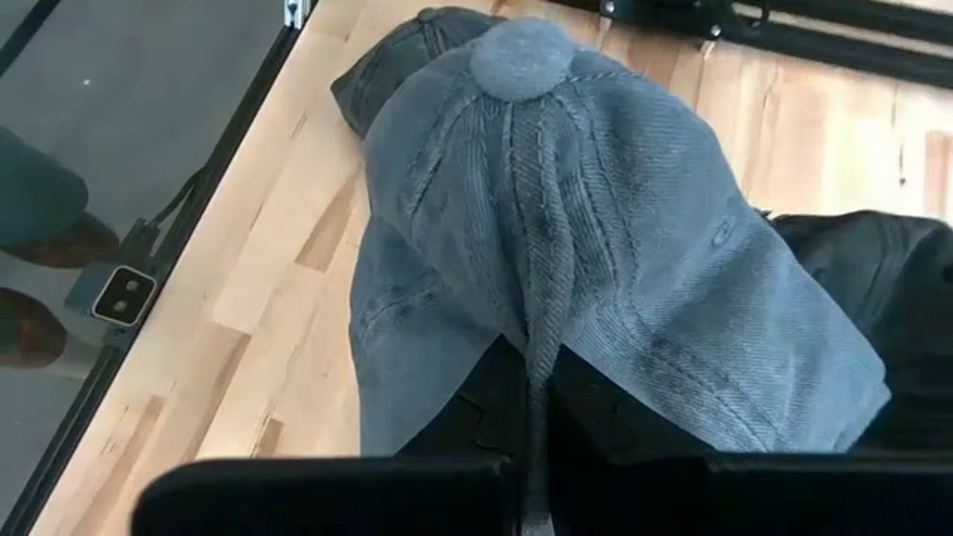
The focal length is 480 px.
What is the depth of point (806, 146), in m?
0.454
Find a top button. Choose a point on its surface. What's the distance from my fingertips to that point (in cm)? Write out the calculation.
Where the fingertips would meet: at (530, 350), depth ~ 10.9 cm
Top button: at (518, 54), depth ~ 10.6 cm
Ahead = object depth - fingertip depth = 10.6 - 10.9 = -0.3 cm
Right of the fingertips ~ -0.3 cm
Down from the fingertips ~ -6.6 cm
Straight-line distance = sqrt(ahead**2 + right**2 + down**2) = sqrt((-0.3)**2 + (-0.3)**2 + (-6.6)**2) = 6.6 cm
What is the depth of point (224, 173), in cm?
46.1
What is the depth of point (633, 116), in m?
0.102
